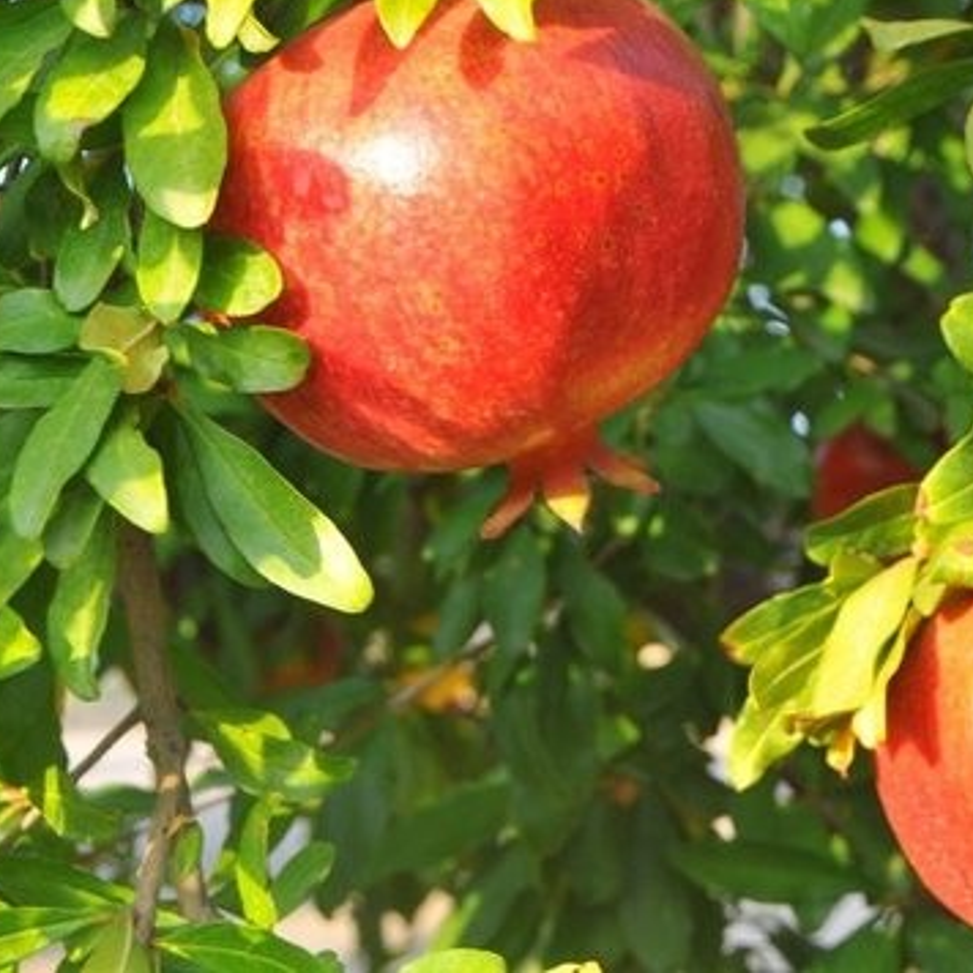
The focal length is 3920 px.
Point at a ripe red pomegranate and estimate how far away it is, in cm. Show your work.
Location: (487, 228)
Edges: (307, 435), (668, 20)
Size in the image = sqrt((668 - 307)**2 + (435 - 20)**2) = 550 px
Physical size ~ 9.3 cm
Depth = focal length * physical size / size in the image = 3920 * 9.3 / 550 = 66.3 cm
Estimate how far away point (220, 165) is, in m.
0.673
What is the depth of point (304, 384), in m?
0.686
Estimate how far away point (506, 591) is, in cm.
103.0
